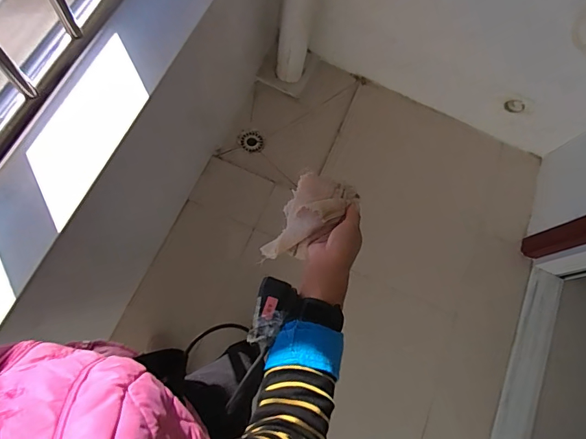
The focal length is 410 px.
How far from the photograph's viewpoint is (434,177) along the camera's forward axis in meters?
1.791

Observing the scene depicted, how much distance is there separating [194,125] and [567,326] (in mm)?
1790

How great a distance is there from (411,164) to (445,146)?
0.155m

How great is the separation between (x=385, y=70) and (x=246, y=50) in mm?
513

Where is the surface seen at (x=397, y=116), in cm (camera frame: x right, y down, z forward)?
(42.2, -41.6, 166.1)

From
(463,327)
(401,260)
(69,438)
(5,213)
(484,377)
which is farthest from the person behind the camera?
(401,260)

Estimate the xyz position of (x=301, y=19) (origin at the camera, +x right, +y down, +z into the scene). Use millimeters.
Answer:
(29, -684, 1410)

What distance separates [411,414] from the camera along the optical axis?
5.238 ft

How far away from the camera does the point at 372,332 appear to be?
184.5 centimetres

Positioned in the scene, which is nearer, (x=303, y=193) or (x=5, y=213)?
(x=303, y=193)

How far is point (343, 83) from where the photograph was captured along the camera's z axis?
5.364 feet

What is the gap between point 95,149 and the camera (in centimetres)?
142.9

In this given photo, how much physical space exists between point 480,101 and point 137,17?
3.950 ft

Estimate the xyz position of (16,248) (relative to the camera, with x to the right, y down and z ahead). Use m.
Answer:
(-0.466, 0.049, 0.716)

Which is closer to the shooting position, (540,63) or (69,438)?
(69,438)

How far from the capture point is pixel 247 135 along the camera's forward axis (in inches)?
60.77

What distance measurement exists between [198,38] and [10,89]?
836mm

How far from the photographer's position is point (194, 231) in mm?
1462

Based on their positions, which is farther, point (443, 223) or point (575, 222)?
point (443, 223)

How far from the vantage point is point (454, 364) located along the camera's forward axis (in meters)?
1.639

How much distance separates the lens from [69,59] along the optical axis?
2.231ft

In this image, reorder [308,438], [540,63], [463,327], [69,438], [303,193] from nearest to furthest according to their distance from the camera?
[69,438] < [308,438] < [303,193] < [540,63] < [463,327]

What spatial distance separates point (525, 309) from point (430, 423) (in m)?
0.550
